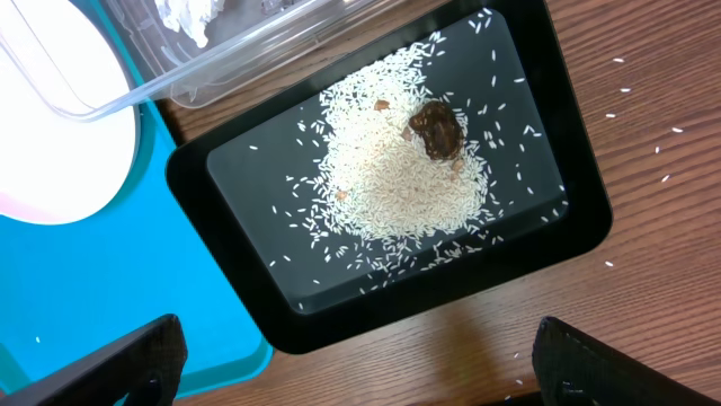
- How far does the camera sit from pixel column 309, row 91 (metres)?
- 0.265 metres.
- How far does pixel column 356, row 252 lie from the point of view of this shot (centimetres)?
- 30.7 centimetres.
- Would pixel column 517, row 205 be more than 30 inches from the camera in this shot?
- No.
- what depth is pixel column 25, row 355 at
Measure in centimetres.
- 37.4 centimetres.
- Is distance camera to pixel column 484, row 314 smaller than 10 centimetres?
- No.
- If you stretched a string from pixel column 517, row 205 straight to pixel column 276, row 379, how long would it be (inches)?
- 10.9 inches.
